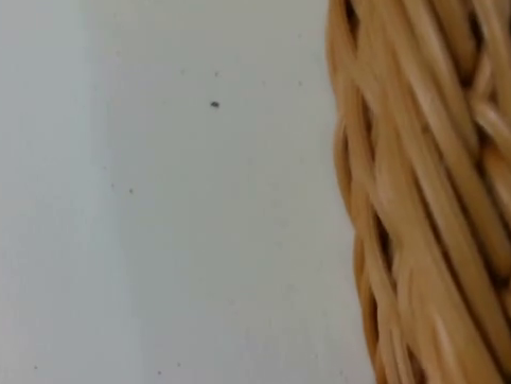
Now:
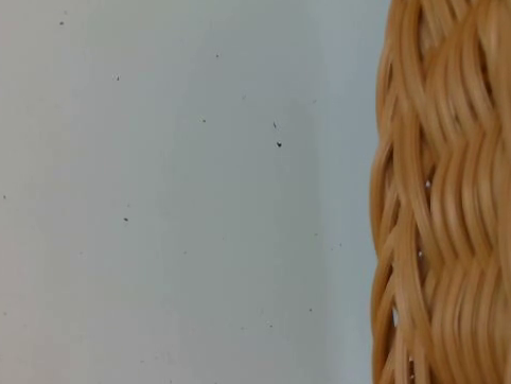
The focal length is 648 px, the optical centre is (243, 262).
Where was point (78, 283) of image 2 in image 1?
[145, 255]
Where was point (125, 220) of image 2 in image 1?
[222, 105]
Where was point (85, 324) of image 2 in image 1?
[172, 339]
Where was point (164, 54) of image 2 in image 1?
out of view
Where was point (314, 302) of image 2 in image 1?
out of view
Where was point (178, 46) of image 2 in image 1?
out of view
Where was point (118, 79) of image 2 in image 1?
out of view
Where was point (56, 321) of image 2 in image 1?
[110, 345]
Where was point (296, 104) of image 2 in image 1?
out of view
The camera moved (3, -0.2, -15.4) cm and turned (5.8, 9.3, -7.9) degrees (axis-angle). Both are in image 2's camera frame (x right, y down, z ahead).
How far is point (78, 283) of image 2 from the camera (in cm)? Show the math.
Match in image 1: (145, 255)
Lens distortion: small
With the camera's turn undone = (145, 255) rotated by (-5.8, -9.3, 7.9) degrees = (31, 300)
Disparity in x = 31 − 78 = -47 px
Pixels from centre = 31 − 243 = -212 px
Depth = (focal length × move right − pixels from centre × move ahead) / disparity = (648 × 3 − (-212) × (-15.4)) / (-47) = (1944 − 3264.8) / (-47) = -1320.8 / (-47) = 28.1 cm
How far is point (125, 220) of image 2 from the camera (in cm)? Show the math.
Match in image 1: (222, 105)
Lens distortion: small
With the camera's turn undone = (222, 105) rotated by (-5.8, -9.3, 7.9) degrees = (134, 162)
Disparity in y = 162 − 220 = -58 px
Pixels from centre = 162 − 262 = -100 px
Depth = (focal length × move down − pixels from centre × move ahead) / disparity = (648 × (-0.2) − (-100) × (-15.4)) / (-58) = (-129.6 − 1540) / (-58) = -1669.6 / (-58) = 28.8 cm
